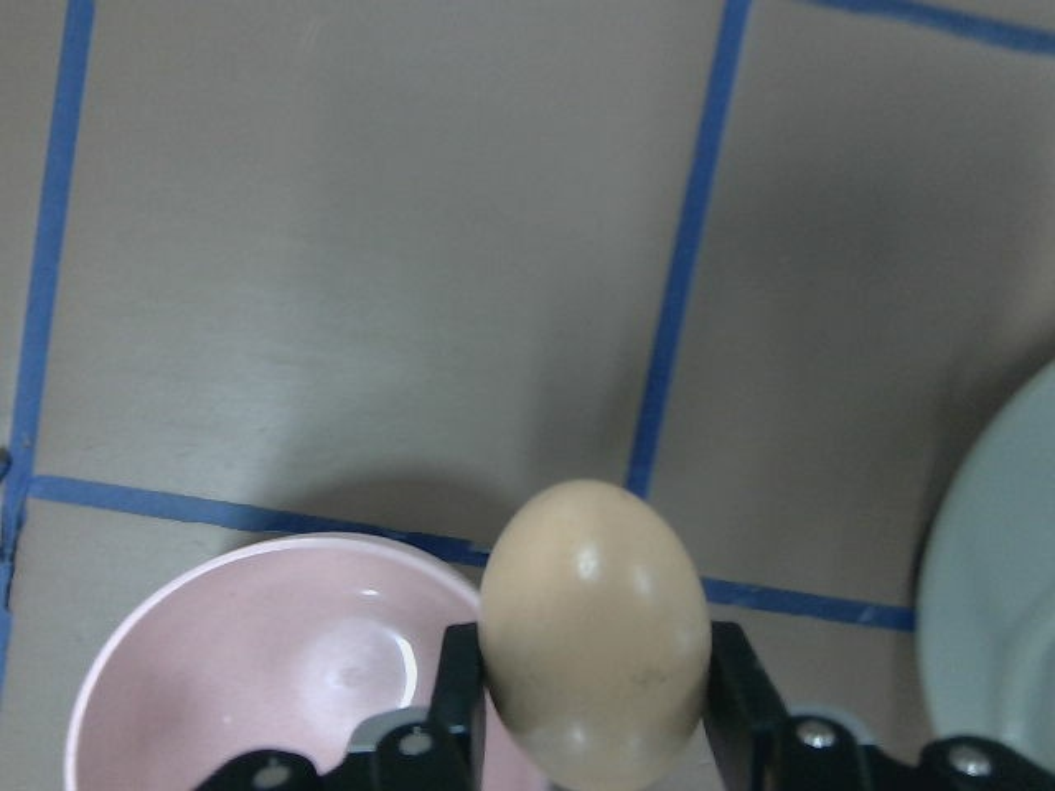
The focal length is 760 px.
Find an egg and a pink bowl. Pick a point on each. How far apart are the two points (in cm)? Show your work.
Egg: pixel (595, 625), depth ≈ 12.7 cm
Pink bowl: pixel (290, 638), depth ≈ 29.1 cm
Gap across the image ≈ 11.6 cm
Depth gap = 29.1 - 12.7 = 16.4 cm
Distance = √(gap across the image² + depth gap²) = √(11.6² + 16.4²) = 20.1 cm
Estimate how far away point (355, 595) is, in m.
0.289
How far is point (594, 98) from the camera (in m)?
0.292
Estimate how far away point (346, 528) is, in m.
0.301
